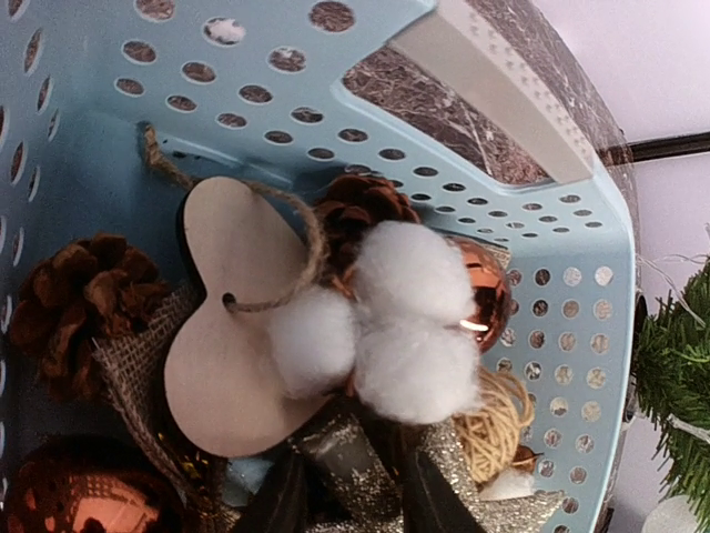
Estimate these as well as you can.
**Question:** Depth of pixel (402, 493) from the viewer?
**Answer:** 8.4cm

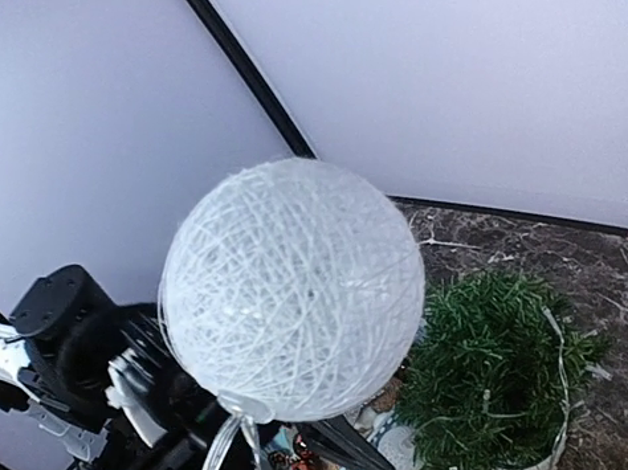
**Question:** Depth of pixel (268, 314) from the viewer?
**Answer:** 8.5cm

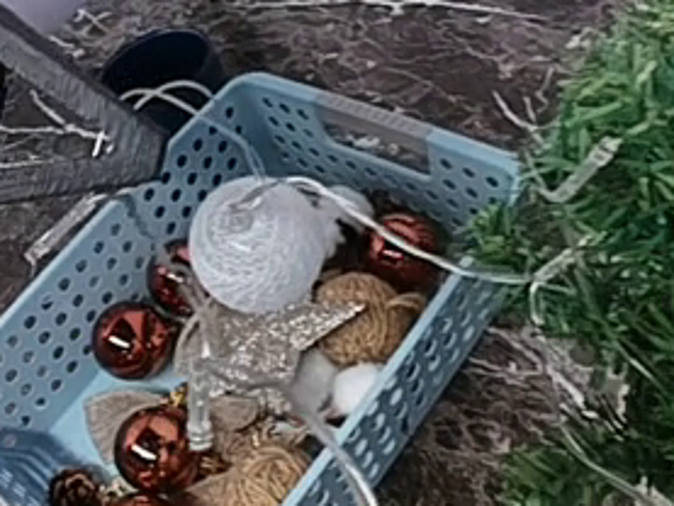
**Question:** Depth of pixel (290, 35) from the viewer?
**Answer:** 67.3cm

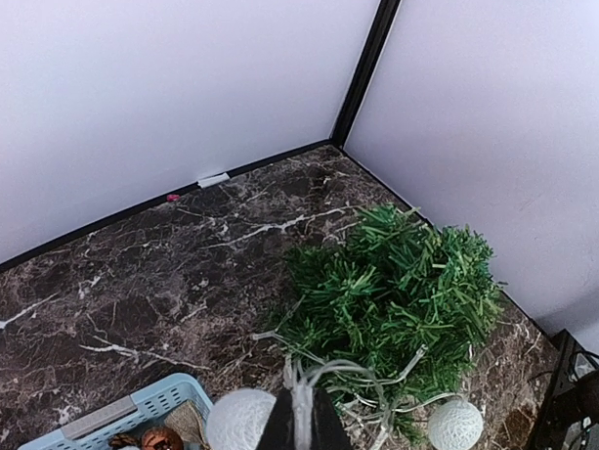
**Question:** Depth of pixel (75, 432) from the viewer?
**Answer:** 21.2cm

